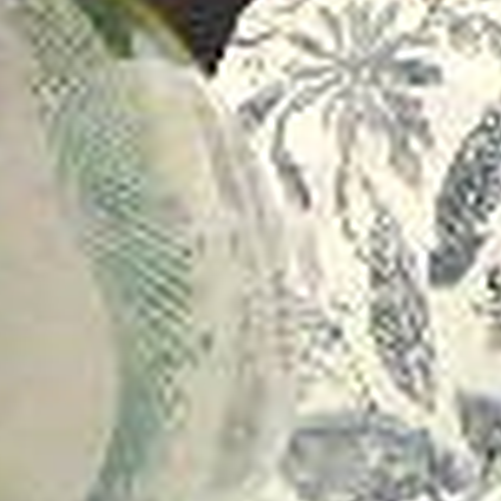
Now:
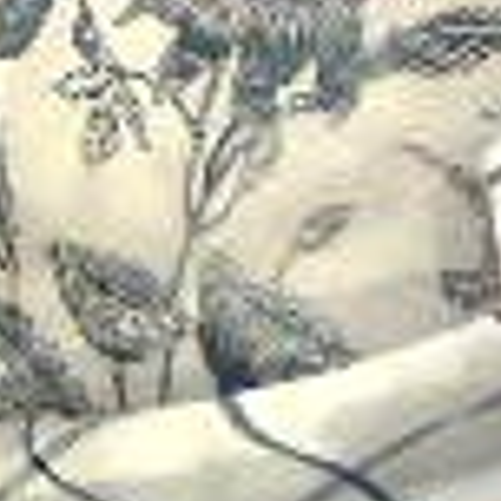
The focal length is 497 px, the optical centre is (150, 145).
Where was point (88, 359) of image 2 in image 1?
[470, 456]
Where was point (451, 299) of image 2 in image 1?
out of view
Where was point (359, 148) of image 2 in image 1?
out of view
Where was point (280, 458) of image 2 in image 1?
out of view
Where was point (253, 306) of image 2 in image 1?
out of view
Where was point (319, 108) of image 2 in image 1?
out of view
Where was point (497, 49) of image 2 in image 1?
out of view
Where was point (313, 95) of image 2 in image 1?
out of view
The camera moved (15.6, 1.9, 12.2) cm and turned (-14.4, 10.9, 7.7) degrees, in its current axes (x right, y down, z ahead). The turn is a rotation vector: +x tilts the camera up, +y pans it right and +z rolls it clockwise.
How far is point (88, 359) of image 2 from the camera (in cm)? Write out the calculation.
Match in image 1: (470, 456)
Lens distortion: too large to triangulate
Estimated depth ≈ 14.0 cm
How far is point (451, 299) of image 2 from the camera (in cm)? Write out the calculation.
Match in image 1: out of view, so can't triangulate
Estimated depth ≈ 10.0 cm
